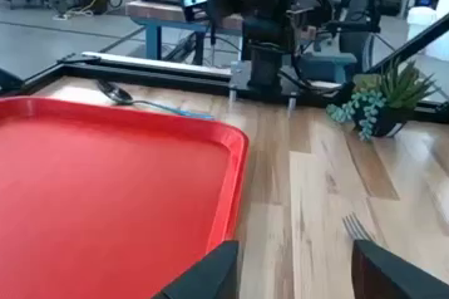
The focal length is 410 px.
(1) What distance is the fork located at <354, 228> from the robot's fingertips?
(A) 0.331m (B) 0.693m
Solution: (A) 0.331m
(2) Measured only along the gripper's pointing direction, how far away from the fingertips is the tray located at <44, 206>?
(A) 0.267m (B) 0.582m
Solution: (A) 0.267m
(3) Q: lateral offset of the tray located at <44, 206> from the end effector's fingertips.
(A) 0.225m left (B) 0.225m right
Solution: (A) 0.225m left
